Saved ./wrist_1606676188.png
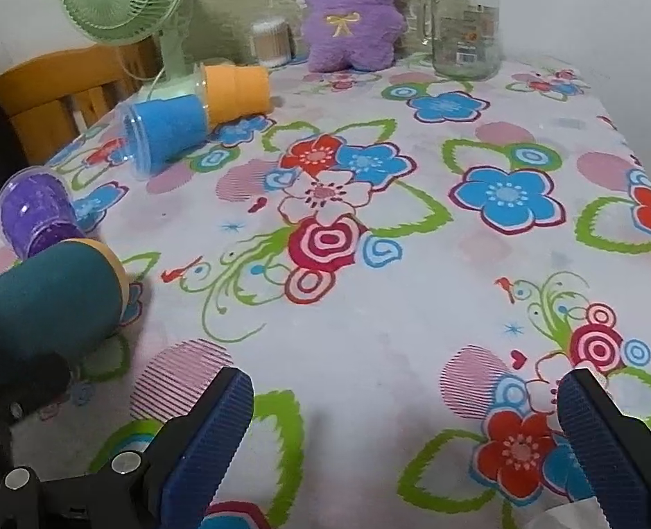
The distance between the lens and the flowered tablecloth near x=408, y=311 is 21.2 centimeters.
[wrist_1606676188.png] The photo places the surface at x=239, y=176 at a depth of 35.2 centimeters.
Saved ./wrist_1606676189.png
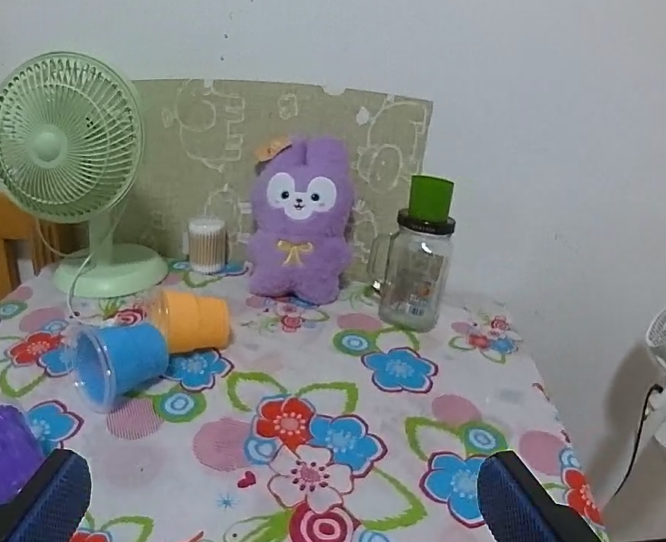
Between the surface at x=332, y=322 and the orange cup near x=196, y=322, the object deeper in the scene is the surface at x=332, y=322.
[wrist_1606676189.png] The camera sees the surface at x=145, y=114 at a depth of 65.5 centimeters.
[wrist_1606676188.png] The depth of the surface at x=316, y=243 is 26.5 centimeters.
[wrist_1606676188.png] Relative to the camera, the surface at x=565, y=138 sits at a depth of 32.8 centimeters.
